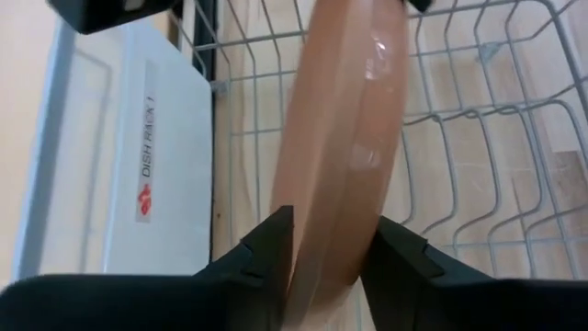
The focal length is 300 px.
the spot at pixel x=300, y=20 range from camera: 32.7 centimetres.
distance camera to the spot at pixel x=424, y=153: 27.4 centimetres.
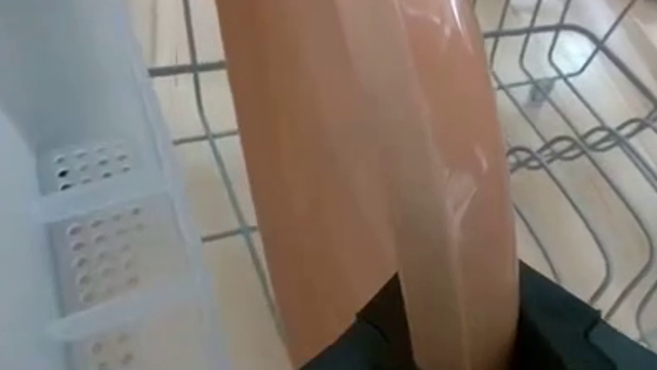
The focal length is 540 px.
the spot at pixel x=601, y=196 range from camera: 31.8 centimetres.
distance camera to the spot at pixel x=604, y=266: 28.6 centimetres.
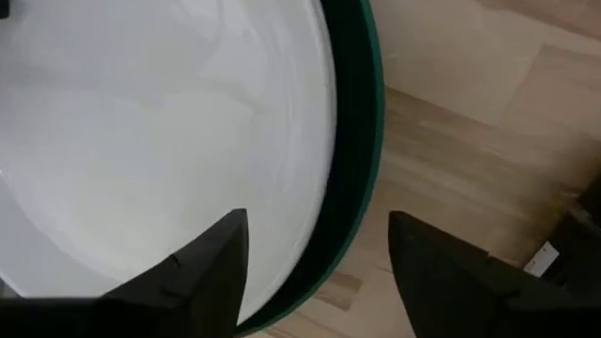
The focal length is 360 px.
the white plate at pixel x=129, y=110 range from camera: 19.9 centimetres.
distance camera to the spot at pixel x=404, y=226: 9.4 centimetres.
